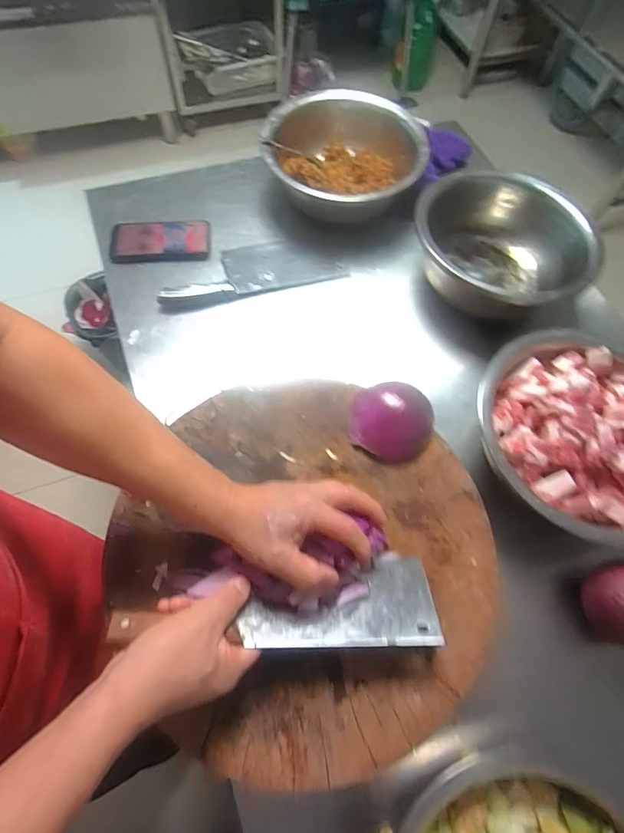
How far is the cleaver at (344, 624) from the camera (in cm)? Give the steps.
Opposite edges: (111, 615), (436, 609)
Real size across the view ≈ 30.9 cm
Apparent size = √((436 − 111)² + (615 − 609)²) = 325 px
Focal length ≈ 430 px
Depth = focal length × real size / apparent size = 430 × 30.9 / 325 = 40.9 cm
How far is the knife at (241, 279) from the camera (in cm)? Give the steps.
Opposite edges: (158, 305), (345, 266)
Real size across the view ≈ 32.0 cm
Apparent size = √((345 − 158)² + (305 − 266)²) = 191 px
Depth = focal length × real size / apparent size = 430 × 32.0 / 191 = 72.0 cm
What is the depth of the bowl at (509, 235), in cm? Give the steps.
Opposite edges: (419, 244), (603, 244)
Real size across the view ≈ 29.8 cm
Apparent size = 603 − 419 = 184 px
Depth = focal length × real size / apparent size = 430 × 29.8 / 184 = 69.6 cm
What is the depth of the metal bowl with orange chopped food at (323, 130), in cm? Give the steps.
Opposite edges: (263, 156), (429, 156)
Real size across the view ≈ 30.4 cm
Apparent size = 429 − 263 = 166 px
Depth = focal length × real size / apparent size = 430 × 30.4 / 166 = 78.7 cm
